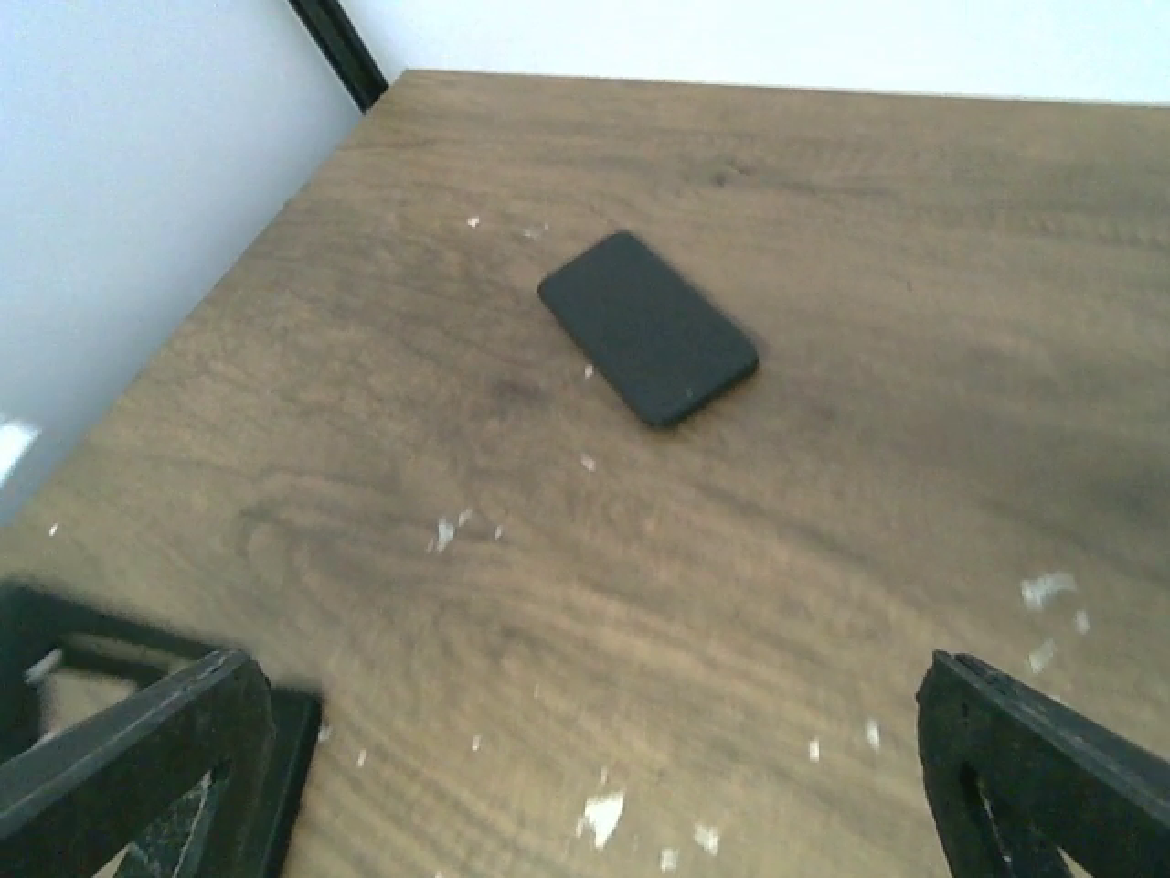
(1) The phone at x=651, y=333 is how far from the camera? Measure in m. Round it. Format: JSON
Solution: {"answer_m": 0.40}
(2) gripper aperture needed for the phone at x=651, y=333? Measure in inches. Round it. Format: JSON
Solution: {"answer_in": 3}
